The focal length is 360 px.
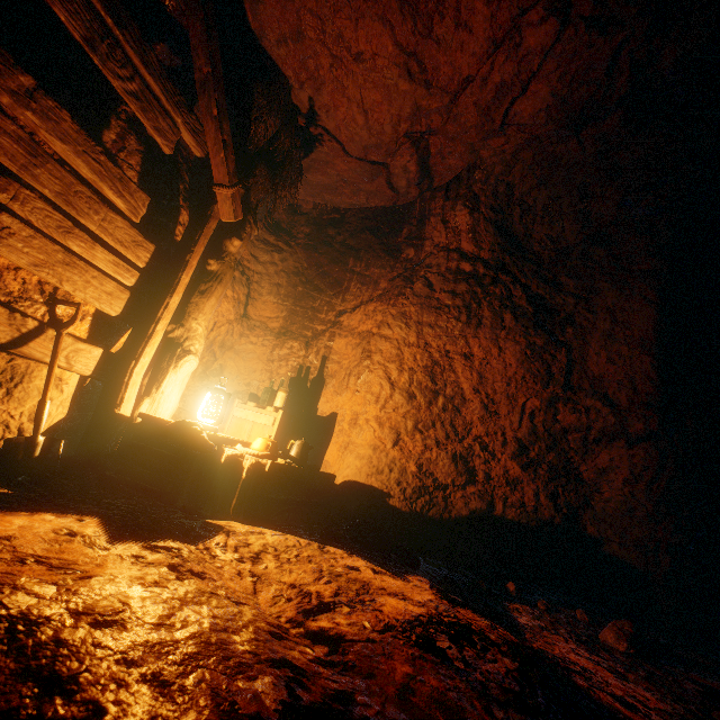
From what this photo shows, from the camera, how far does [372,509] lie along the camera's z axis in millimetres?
3777

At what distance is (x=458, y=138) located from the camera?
4.24 metres

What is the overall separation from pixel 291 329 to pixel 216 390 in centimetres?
217

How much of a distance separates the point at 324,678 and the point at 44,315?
3.08 meters

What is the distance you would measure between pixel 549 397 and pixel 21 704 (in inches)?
183

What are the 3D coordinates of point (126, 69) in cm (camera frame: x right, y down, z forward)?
(-176, -219, 271)

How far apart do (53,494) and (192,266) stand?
2.17 meters

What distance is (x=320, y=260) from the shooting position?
5.73 meters

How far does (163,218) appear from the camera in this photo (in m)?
3.52

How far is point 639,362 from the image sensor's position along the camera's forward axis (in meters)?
3.97

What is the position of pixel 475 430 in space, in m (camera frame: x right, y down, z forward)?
(1.39, 0.85, 4.34)

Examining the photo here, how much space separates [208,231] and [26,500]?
2650mm

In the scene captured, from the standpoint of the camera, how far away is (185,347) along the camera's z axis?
3.52 m

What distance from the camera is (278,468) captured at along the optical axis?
2.90m

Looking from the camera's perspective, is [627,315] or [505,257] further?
[505,257]

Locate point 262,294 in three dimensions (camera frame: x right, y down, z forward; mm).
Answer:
(-1470, -994, 5438)

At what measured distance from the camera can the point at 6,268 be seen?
8.36 feet

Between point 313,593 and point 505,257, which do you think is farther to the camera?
point 505,257

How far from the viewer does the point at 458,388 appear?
4422 millimetres

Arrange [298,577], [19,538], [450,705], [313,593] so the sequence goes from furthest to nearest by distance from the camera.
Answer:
[298,577] > [313,593] > [19,538] > [450,705]

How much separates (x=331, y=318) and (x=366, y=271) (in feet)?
2.98

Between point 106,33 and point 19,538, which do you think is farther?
point 106,33

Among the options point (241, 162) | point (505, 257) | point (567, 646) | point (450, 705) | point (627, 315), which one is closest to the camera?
point (450, 705)
